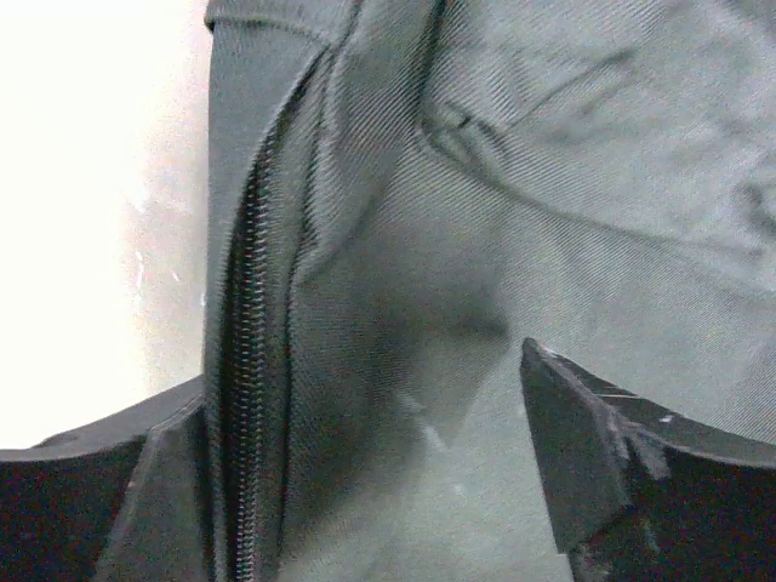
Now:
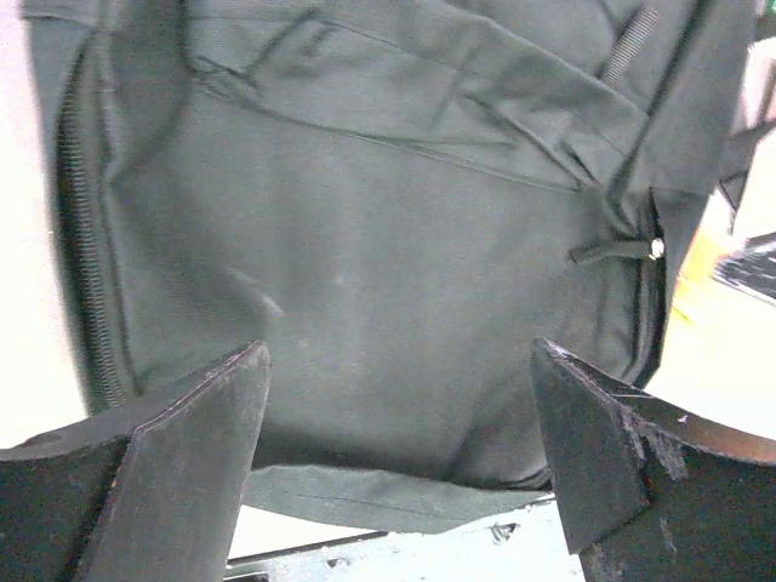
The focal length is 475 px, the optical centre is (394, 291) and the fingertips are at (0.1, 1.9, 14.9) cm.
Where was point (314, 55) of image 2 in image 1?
[594, 113]
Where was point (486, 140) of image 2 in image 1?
[743, 246]
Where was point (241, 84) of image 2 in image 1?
[489, 145]
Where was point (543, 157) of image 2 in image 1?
out of view
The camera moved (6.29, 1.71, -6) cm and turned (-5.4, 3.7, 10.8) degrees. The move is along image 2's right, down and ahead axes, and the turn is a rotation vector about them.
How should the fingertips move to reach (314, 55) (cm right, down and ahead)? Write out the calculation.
In image 1: (594, 113)
Lens distortion: small
With the camera's turn undone = (594, 113) rotated by (5.4, -3.7, -10.8) degrees = (525, 32)
Shift in x = 525 - 314 = 211 px
Pixels from centre = 525 - 394 = 131 px
Depth = (focal length * move right - pixels from centre * move ahead) / shift = (475 * 6.29 - 131 * (-6)) / 211 = (2987.75 - (-786)) / 211 = 3773.75 / 211 = 17.9 cm
Right of the camera = (x - centre x) * depth / focal length = (314 - 394) * 17.9 / 475 = -3.0 cm
Down from the camera = (y - centre y) * depth / focal length = (55 - 291) * 17.9 / 475 = -8.9 cm
Offset = (right, down, depth) - fingertips = (-3.0, -8.9, 17.9) - (0.1, 1.9, 14.9) = (-3.1, -10.8, 3.0) cm
Between the fingers? no
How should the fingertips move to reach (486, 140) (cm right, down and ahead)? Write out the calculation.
In image 1: (743, 246)
Lens distortion: small
With the camera's turn undone = (743, 246) rotated by (5.4, -3.7, -10.8) degrees = (686, 143)
Shift in x = 686 - 486 = 200 px
Pixels from centre = 686 - 394 = 292 px
Depth = (focal length * move right - pixels from centre * move ahead) / shift = (475 * 6.29 - 292 * (-6)) / 200 = (2987.75 - (-1752)) / 200 = 4739.75 / 200 = 23.7 cm
Right of the camera = (x - centre x) * depth / focal length = (486 - 394) * 23.7 / 475 = 4.6 cm
Down from the camera = (y - centre y) * depth / focal length = (140 - 291) * 23.7 / 475 = -7.5 cm
Offset = (right, down, depth) - fingertips = (4.6, -7.5, 23.7) - (0.1, 1.9, 14.9) = (4.5, -9.4, 8.8) cm
Between the fingers? no
